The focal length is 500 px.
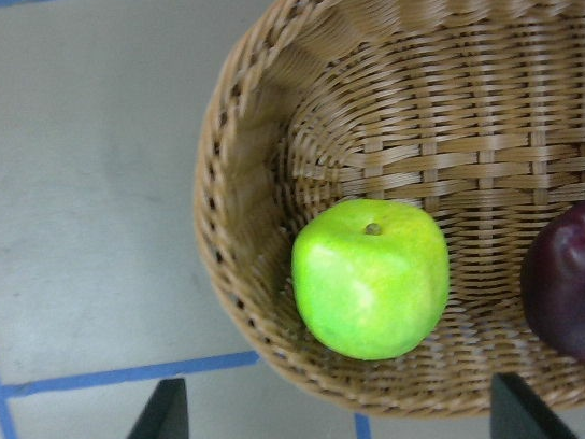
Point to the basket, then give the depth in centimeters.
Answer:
[469,111], 28.2 centimeters

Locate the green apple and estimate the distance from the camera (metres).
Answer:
[370, 277], 0.236 metres

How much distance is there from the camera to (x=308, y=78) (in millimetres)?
268

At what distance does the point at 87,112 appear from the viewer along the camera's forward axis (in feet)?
0.95

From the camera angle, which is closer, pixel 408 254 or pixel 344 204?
pixel 408 254

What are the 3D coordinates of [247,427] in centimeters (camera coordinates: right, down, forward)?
(-3.0, 14.1, 34.2)

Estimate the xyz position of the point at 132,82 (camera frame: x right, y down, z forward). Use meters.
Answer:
(-0.091, -0.078, 0.285)

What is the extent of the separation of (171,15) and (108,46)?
0.131 ft

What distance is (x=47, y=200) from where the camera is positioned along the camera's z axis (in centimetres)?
30.1

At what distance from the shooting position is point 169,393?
0.443 feet

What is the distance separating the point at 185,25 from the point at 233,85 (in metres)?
0.09

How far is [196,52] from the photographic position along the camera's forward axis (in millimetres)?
282

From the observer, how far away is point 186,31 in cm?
27.9

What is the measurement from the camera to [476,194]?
0.29 meters

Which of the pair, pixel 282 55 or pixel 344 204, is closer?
pixel 282 55

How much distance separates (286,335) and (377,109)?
13.4cm

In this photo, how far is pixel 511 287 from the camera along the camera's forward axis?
0.31m

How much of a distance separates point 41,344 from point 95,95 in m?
0.16

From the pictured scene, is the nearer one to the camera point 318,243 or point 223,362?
point 318,243
